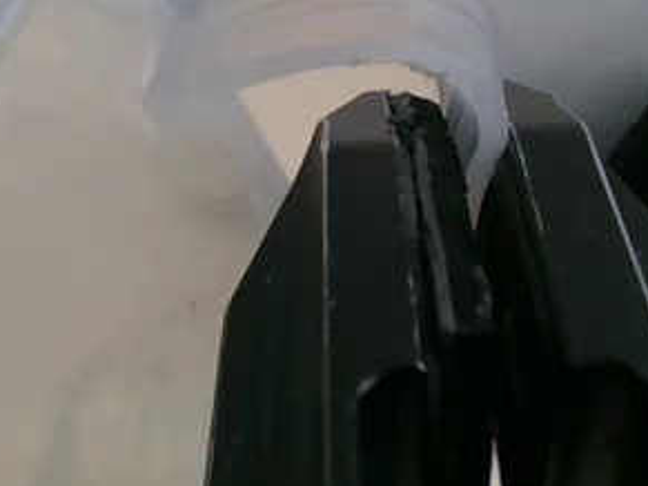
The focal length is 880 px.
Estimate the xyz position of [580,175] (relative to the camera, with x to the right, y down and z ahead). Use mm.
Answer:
(20, -5, 67)

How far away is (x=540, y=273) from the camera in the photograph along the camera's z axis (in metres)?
0.061

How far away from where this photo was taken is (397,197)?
66 millimetres

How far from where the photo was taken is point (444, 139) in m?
0.074

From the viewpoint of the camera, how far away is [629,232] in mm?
64

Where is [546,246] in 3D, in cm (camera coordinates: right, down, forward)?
(1.6, 0.0, 6.2)

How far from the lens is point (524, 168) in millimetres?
67

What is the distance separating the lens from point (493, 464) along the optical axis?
0.225ft

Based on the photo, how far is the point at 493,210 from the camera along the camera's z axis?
6.8 centimetres

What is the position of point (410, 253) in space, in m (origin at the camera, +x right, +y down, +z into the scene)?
(0.006, 0.001, 0.063)

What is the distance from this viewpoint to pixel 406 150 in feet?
0.238

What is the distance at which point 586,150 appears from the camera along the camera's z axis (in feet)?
0.226
